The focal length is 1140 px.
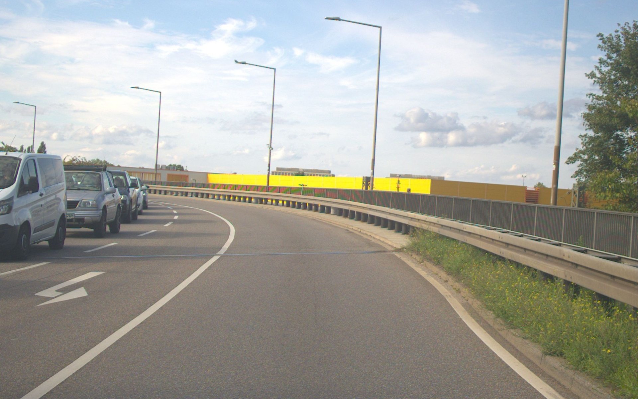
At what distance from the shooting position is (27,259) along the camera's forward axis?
2027 centimetres

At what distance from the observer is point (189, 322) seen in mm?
12041

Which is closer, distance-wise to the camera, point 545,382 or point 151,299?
point 545,382

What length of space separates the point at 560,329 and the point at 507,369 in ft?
1.72

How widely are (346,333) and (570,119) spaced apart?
56.2 feet

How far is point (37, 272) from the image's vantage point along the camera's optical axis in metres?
17.8

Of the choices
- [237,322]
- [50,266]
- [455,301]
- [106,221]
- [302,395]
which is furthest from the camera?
[106,221]

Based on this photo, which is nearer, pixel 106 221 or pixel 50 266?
pixel 50 266

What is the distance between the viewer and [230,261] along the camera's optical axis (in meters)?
20.7

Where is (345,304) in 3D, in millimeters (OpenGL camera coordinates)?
(346, -1320, -13942)

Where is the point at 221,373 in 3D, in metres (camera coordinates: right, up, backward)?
(-0.76, -1.40, -8.99)

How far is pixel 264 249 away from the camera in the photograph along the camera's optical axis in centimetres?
2419

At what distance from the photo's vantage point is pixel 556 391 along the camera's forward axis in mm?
8273

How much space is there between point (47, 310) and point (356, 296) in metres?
4.03

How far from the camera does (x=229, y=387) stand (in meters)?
8.37

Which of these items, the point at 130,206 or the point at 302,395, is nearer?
the point at 302,395

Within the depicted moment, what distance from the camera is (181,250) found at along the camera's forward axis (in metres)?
23.4

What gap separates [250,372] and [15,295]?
645 centimetres

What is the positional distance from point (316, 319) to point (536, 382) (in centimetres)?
400

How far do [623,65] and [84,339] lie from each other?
20327 mm

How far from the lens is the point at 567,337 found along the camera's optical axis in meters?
8.96

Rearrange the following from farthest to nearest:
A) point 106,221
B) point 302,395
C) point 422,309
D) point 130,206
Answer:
1. point 130,206
2. point 106,221
3. point 422,309
4. point 302,395

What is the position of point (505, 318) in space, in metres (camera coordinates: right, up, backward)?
(1.87, -1.21, -11.29)
